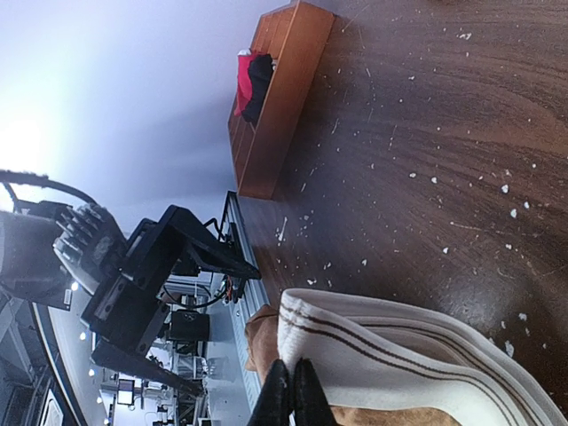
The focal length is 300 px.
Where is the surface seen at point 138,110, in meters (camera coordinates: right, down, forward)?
(-0.357, -0.239, 0.633)

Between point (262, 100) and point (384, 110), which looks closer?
point (384, 110)

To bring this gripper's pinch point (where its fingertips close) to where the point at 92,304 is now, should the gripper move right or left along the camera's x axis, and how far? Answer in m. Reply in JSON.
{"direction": "left", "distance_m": 0.146}

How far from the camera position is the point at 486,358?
9.3cm

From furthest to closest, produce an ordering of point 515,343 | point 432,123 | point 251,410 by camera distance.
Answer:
point 251,410
point 432,123
point 515,343

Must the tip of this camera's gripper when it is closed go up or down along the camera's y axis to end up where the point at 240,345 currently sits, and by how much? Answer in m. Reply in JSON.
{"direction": "down", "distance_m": 0.174}

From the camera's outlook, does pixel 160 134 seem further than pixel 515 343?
Yes

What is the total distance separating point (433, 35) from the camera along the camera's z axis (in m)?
0.159

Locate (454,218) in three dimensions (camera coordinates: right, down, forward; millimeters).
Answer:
(85, 4, 137)

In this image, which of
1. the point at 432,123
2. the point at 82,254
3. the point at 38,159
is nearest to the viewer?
the point at 82,254

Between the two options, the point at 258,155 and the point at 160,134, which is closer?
the point at 258,155

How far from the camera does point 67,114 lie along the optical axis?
23.00 inches

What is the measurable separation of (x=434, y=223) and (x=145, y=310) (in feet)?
0.730

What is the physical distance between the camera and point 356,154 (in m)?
0.237

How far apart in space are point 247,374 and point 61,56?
0.781 metres

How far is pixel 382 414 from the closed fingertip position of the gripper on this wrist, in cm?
8.4

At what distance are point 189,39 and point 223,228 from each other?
48.4 centimetres

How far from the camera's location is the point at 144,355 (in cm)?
21.2

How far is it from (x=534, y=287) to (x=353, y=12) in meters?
0.302

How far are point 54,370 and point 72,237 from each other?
203.65 inches

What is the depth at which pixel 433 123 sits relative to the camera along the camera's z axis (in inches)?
6.23

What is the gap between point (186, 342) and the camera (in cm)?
76.5

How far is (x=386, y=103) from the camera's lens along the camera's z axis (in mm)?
205

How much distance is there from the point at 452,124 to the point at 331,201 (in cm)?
13.7

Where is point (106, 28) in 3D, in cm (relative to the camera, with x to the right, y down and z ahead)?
(-41.2, -41.5, 51.4)

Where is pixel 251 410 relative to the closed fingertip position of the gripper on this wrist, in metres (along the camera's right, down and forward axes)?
(-0.054, 0.235, 0.278)

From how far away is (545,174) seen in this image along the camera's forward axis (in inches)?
3.60
